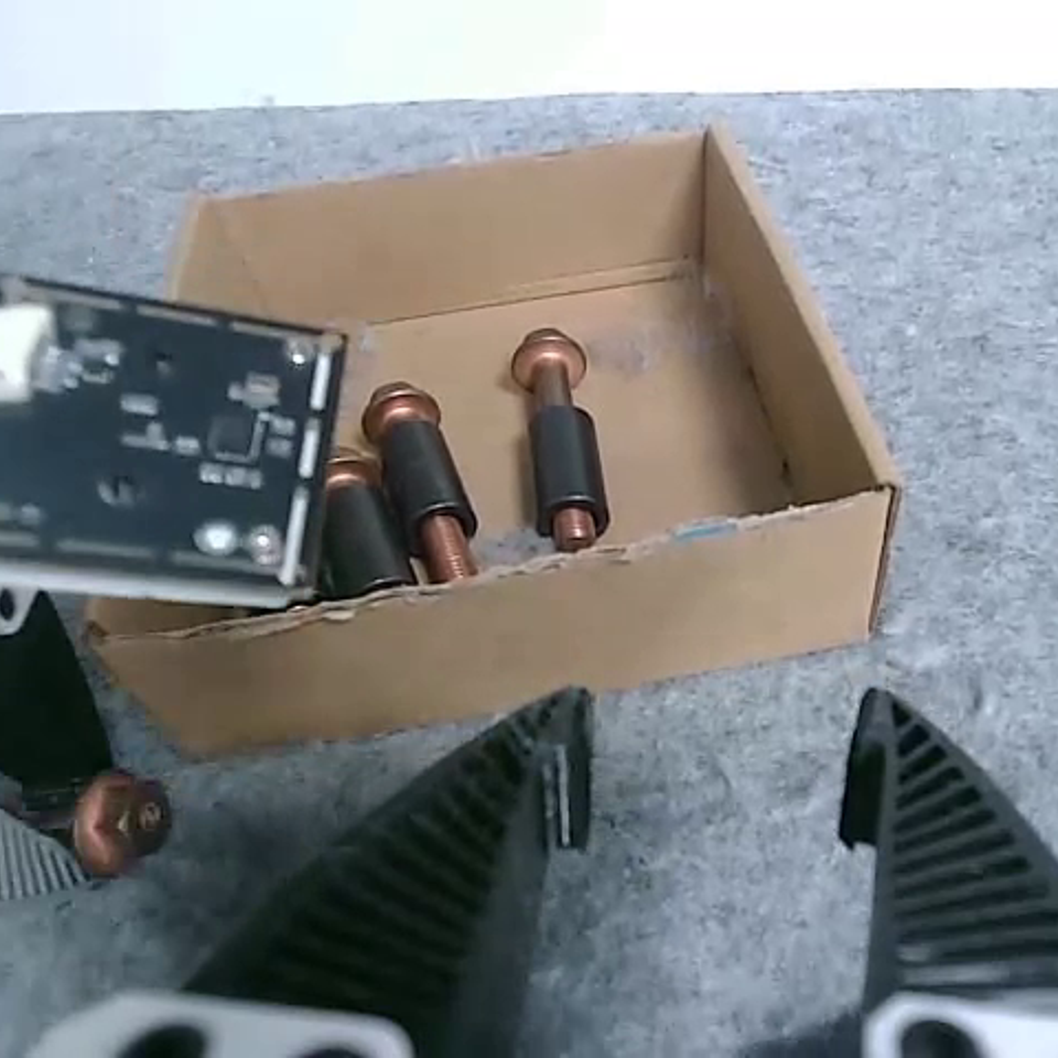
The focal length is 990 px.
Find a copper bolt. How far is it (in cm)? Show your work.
Position in the image: (122, 821)
Edges: (122, 772), (122, 871)
Size in pixels = 871 - 772 = 99 px
True size ≈ 1.9 cm
Distance = focal length · true size / size in pixels = 990 · 1.9 / 99 = 19.0 cm
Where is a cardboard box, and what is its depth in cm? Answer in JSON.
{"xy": [750, 472], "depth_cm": 26.9}
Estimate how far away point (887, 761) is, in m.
0.11
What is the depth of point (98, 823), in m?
0.19
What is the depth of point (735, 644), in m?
0.22
